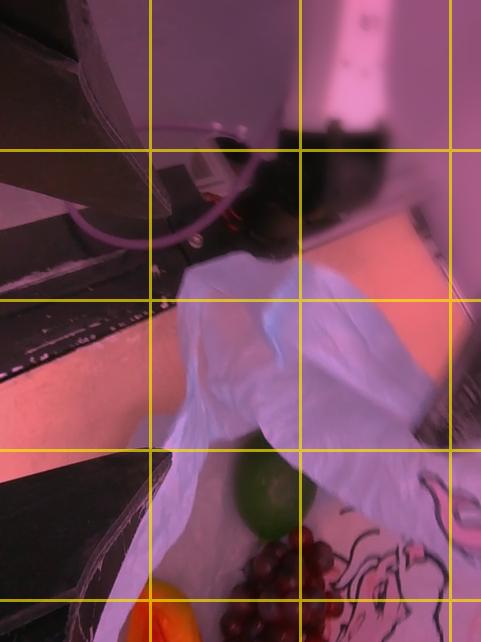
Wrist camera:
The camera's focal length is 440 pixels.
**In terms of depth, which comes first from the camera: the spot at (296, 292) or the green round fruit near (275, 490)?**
The spot at (296, 292)

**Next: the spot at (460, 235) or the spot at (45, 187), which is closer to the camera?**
The spot at (45, 187)

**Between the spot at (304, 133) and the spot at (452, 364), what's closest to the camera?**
The spot at (452, 364)

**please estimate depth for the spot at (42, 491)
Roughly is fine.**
11 centimeters

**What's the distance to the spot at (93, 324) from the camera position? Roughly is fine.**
36 centimeters

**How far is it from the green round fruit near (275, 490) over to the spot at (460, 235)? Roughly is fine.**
46 centimeters

